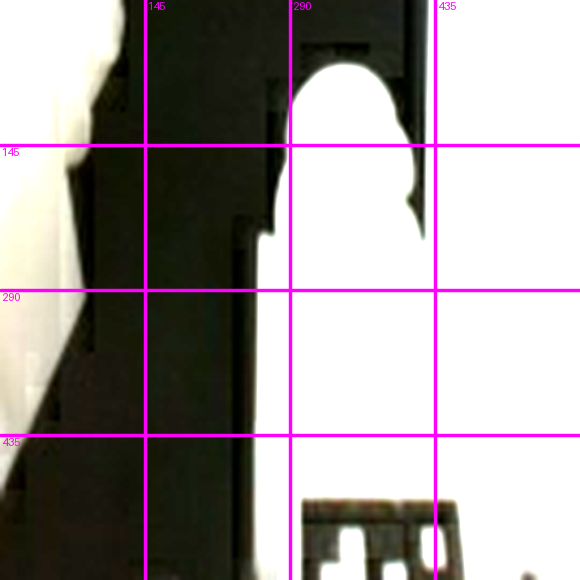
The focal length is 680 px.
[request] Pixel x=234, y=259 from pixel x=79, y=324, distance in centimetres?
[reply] 2.8cm.
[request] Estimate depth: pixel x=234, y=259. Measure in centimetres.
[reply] 13.2cm.
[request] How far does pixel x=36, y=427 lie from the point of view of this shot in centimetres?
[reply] 11.7cm.
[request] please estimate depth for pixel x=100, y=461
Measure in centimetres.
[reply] 11.6cm.
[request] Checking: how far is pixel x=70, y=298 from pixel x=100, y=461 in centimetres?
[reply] 1.7cm.
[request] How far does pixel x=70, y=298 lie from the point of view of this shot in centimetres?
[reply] 11.9cm.
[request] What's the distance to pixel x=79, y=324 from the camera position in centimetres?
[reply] 12.4cm.
